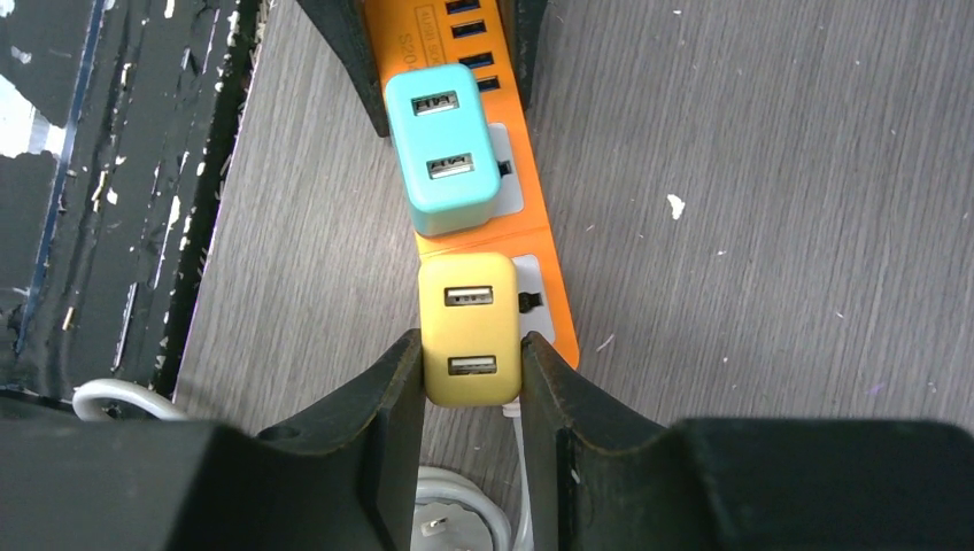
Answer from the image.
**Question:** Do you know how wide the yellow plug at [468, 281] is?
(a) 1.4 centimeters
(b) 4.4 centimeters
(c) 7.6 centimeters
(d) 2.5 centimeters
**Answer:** (d) 2.5 centimeters

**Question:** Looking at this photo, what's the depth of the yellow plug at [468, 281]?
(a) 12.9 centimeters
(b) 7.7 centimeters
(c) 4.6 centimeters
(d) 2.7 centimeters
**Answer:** (a) 12.9 centimeters

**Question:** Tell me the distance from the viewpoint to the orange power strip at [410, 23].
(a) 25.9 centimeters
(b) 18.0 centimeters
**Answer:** (b) 18.0 centimeters

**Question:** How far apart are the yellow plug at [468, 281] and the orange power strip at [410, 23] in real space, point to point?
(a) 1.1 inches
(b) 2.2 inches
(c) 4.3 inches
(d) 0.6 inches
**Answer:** (c) 4.3 inches

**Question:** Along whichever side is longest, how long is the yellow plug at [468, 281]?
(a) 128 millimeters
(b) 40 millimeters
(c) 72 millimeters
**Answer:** (b) 40 millimeters

